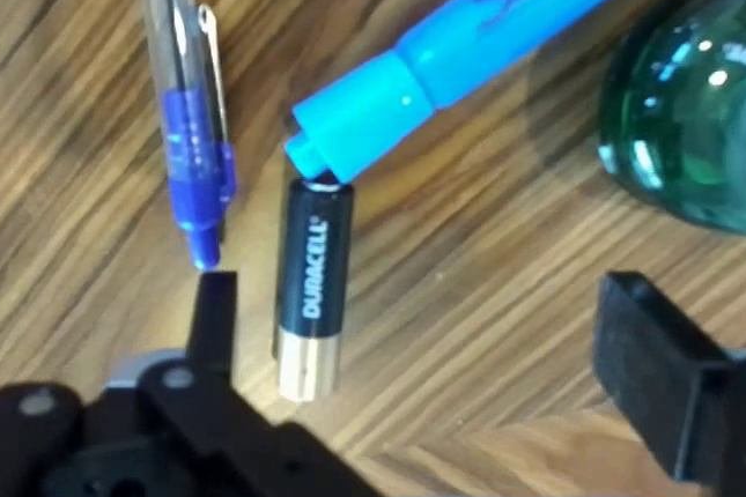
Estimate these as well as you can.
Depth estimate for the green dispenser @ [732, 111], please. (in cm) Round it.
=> 17
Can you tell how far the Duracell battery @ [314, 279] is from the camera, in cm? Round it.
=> 18
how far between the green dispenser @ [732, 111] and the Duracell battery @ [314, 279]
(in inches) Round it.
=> 4
